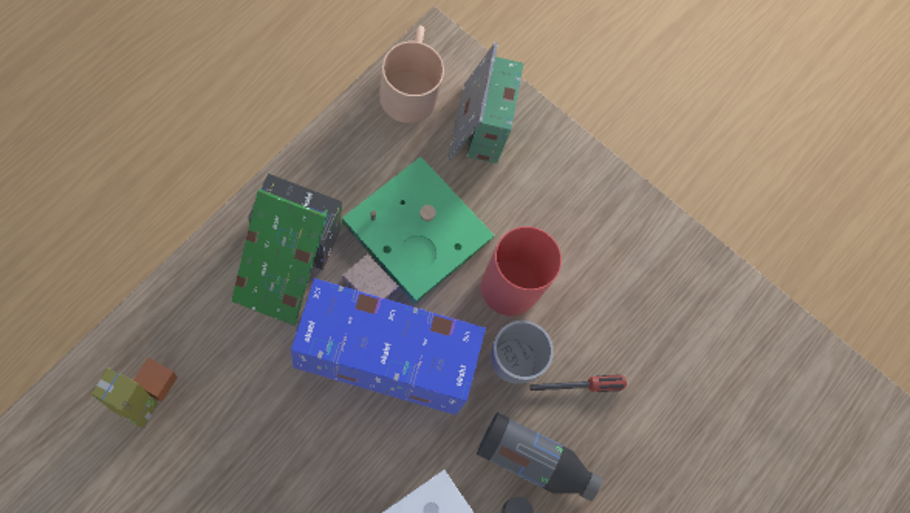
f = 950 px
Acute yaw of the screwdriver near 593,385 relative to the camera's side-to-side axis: 5°
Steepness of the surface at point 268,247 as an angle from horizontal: 51°
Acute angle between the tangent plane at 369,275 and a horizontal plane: 0°
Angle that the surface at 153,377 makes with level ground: 0°
